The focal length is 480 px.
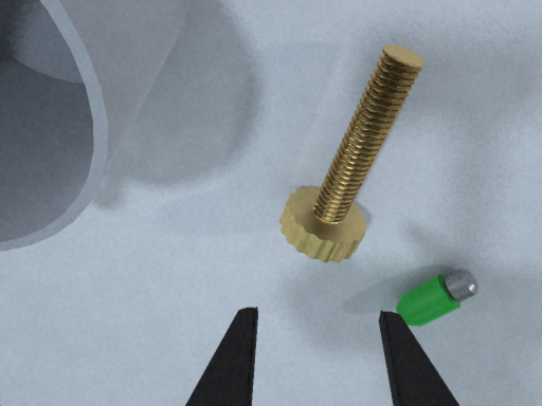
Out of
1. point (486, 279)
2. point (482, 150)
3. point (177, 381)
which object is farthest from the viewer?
point (177, 381)

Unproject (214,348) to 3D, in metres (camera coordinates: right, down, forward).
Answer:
(-0.038, 0.098, 0.321)

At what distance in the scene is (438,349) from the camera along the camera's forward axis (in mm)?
311

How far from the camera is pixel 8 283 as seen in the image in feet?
0.94

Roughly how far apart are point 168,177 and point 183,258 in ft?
0.18

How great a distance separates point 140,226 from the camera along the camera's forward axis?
25.3 centimetres

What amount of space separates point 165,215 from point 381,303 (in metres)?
0.14

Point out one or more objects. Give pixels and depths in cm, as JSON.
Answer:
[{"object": "bolt", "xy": [349, 167], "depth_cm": 19.3}, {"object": "plug", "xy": [436, 297], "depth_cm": 25.4}]

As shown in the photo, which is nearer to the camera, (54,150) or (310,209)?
(54,150)

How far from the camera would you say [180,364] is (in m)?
0.33

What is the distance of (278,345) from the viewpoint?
315 mm

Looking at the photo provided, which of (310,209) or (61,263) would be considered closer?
(310,209)

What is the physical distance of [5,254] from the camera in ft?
0.89

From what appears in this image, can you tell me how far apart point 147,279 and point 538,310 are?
232mm

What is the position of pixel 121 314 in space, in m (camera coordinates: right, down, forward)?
(-0.095, 0.071, 0.301)

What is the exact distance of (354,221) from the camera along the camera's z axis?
0.22 m

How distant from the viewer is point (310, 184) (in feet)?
0.76

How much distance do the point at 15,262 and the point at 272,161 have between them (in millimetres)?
166
